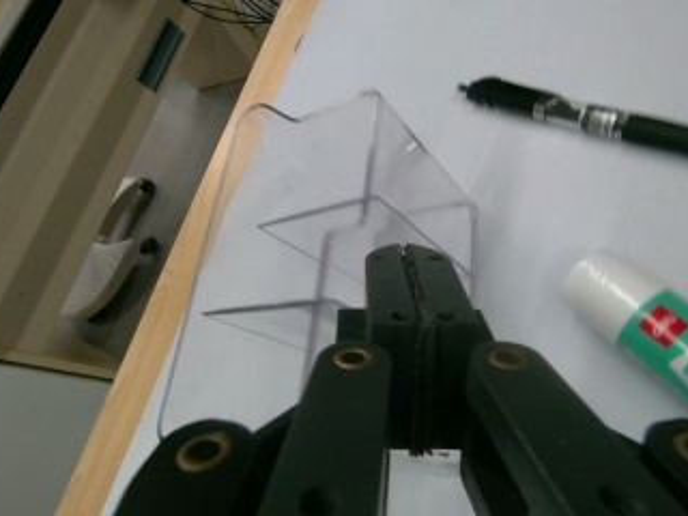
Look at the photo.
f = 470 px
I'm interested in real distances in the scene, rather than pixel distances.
How far apart, point to point, are the spot at (39, 385) and the spot at (469, 327)?
1417mm.

What's the camera's distance to the spot at (456, 59)?
276mm.

Distance from camera to the spot at (527, 325) minus distance to the spot at (469, 327): what is it?
108mm.

Estimate depth: the spot at (1, 54).
832mm.

Depth of the spot at (39, 385) from the viewer?
1207mm.

